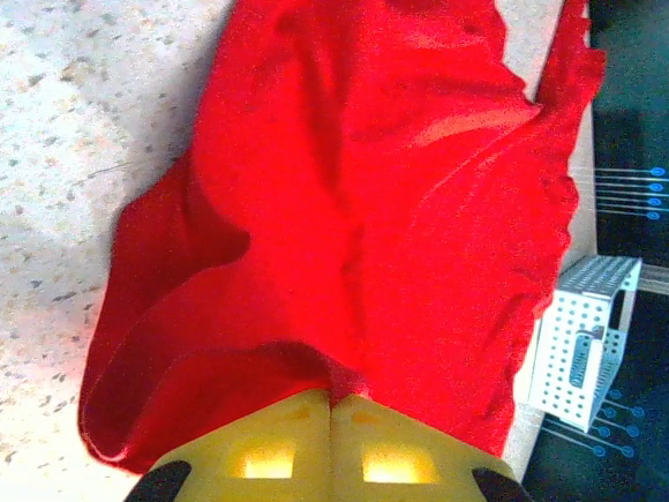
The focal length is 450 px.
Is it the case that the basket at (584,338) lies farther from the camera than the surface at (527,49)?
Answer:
yep
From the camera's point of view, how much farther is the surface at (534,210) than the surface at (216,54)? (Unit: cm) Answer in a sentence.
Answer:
The surface at (534,210) is farther from the camera than the surface at (216,54) by 33.2cm.
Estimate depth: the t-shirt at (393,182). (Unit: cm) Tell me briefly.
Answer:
The scene depth at the t-shirt at (393,182) is 26.6cm.
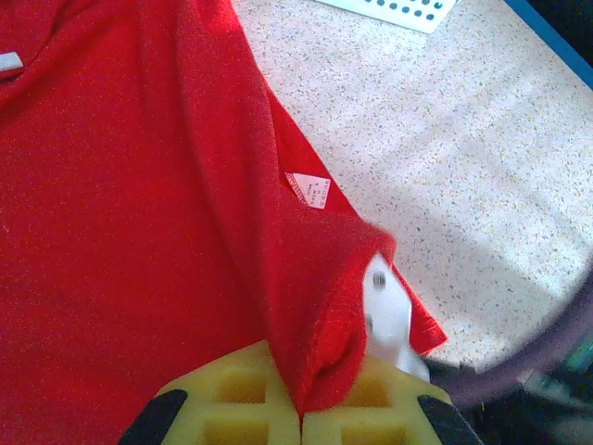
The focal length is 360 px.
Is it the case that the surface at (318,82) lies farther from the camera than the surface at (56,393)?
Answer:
yep
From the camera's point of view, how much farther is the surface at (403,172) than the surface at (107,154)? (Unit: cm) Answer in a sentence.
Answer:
The surface at (403,172) is farther from the camera than the surface at (107,154) by 7.8cm.
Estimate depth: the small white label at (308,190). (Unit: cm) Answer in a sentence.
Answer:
The scene depth at the small white label at (308,190) is 30.0cm.
